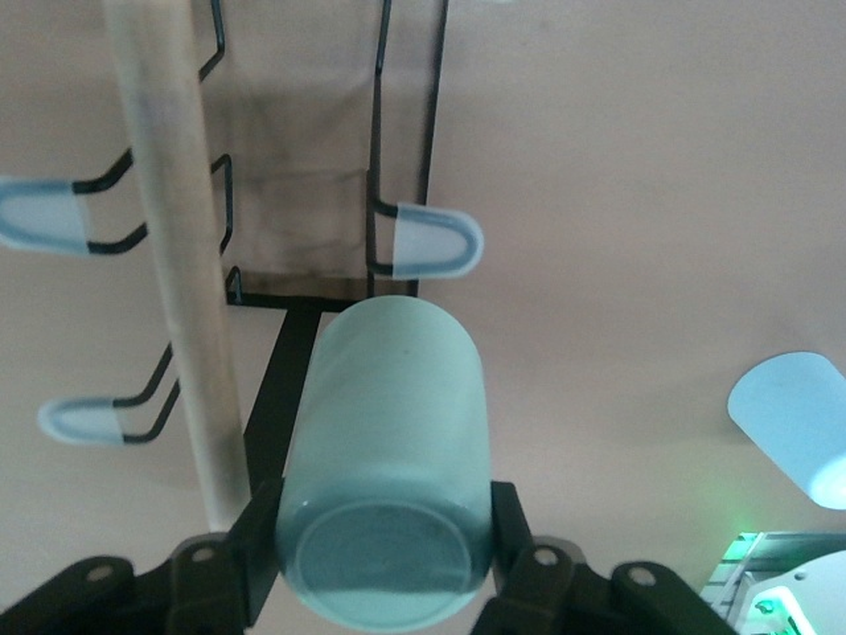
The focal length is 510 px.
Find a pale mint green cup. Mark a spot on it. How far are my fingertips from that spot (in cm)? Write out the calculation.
Where the fingertips would meet: at (392, 505), depth ≈ 16.4 cm
Pale mint green cup: at (384, 523), depth ≈ 11.9 cm
Ahead = object depth − fingertip depth = 11.9 − 16.4 = -4.5 cm
Right of the fingertips ≈ 0.1 cm
Down from the fingertips ≈ -1.2 cm
Straight-line distance = √(ahead² + right² + down²) = √((-4.5)² + 0.1² + (-1.2)²) = 4.7 cm
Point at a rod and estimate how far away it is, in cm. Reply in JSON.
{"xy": [151, 32], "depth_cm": 8.3}
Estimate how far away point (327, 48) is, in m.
0.242
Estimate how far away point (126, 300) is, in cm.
31.1
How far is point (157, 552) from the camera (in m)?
0.451
